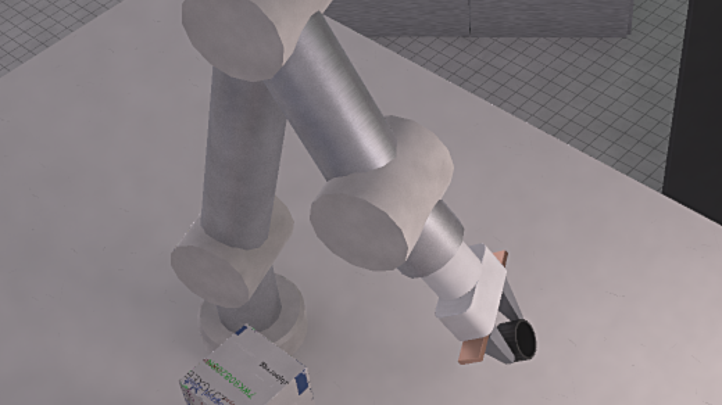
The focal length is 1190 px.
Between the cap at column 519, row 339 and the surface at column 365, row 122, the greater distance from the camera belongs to the cap at column 519, row 339.
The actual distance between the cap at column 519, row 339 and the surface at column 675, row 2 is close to 1734 mm.
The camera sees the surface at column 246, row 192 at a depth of 1026 mm.
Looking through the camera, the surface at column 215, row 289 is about 1124 mm away.
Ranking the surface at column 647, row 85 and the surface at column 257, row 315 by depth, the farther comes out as the surface at column 647, row 85.
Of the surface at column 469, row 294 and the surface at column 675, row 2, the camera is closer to the surface at column 469, row 294.
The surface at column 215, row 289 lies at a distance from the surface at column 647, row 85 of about 1532 mm.
